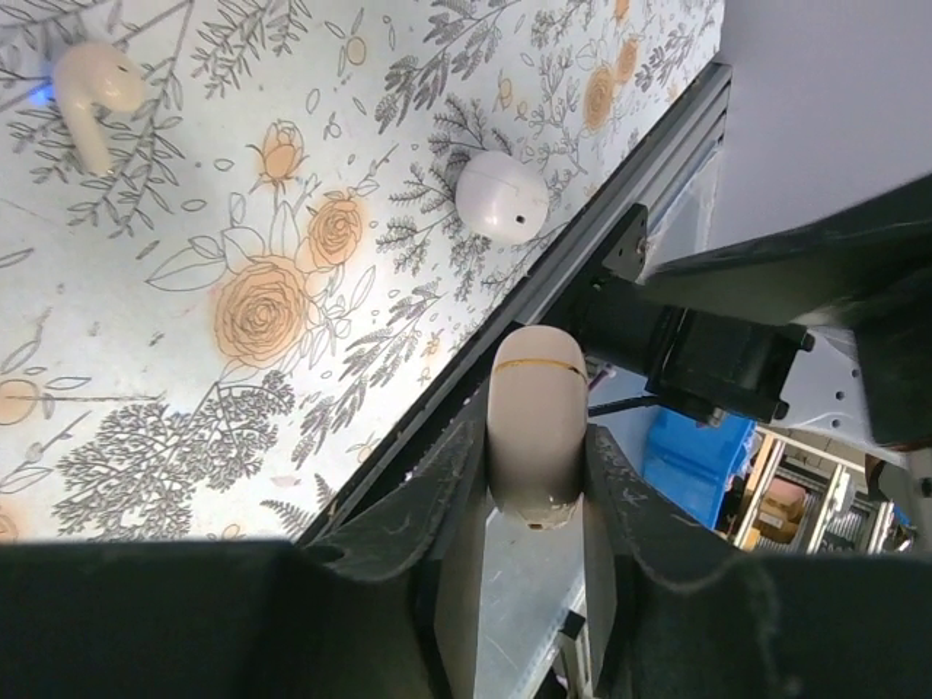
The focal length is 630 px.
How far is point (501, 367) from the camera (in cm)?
13.8
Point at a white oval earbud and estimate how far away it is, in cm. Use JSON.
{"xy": [99, 79], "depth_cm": 14.6}
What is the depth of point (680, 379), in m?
0.399
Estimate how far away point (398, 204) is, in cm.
26.6
